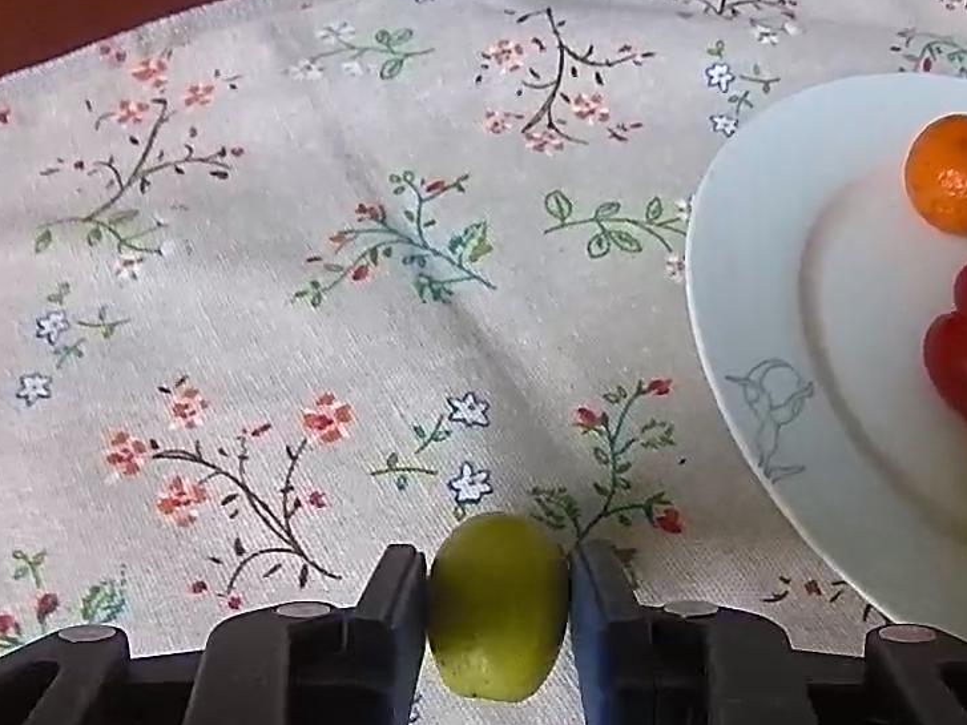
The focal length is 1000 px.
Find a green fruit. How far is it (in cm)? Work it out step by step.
Location: (500, 583)
Edge pixels: (498, 514), (498, 700)
Span in the image = 700 − 514 = 186 px
True span ≈ 2.8 cm
Distance = focal length × true span ÷ span in the image = 1000 × 2.8 ÷ 186 = 15.1 cm
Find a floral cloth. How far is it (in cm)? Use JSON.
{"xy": [226, 301], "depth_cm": 22.9}
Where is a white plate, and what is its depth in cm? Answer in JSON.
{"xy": [818, 282], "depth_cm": 23.8}
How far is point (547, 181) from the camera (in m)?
0.261
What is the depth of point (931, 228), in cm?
25.5
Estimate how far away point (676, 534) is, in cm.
19.9
